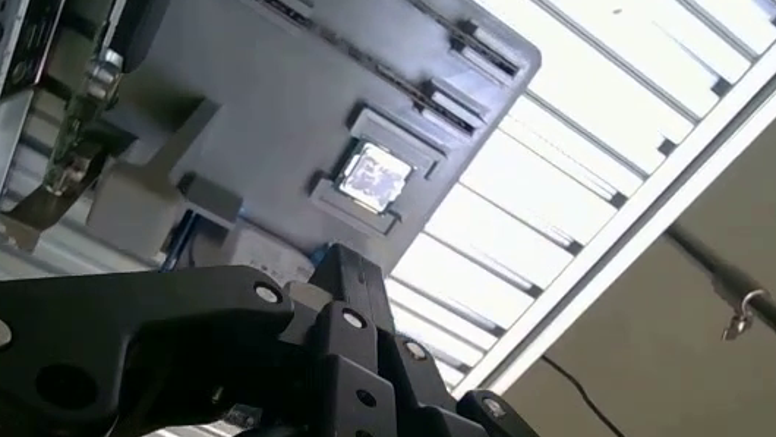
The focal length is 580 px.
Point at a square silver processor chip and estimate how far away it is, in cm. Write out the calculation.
Pixel: (374, 179)
Edge pixels: (349, 162), (400, 193)
Apparent size = √((400 - 349)² + (193 - 162)²) = 60 px
Physical size ≈ 3.6 cm
Depth = focal length · physical size / apparent size = 580 · 3.6 / 60 = 34.8 cm
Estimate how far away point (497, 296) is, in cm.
40.3
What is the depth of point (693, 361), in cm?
142.0
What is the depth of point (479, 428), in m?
0.100
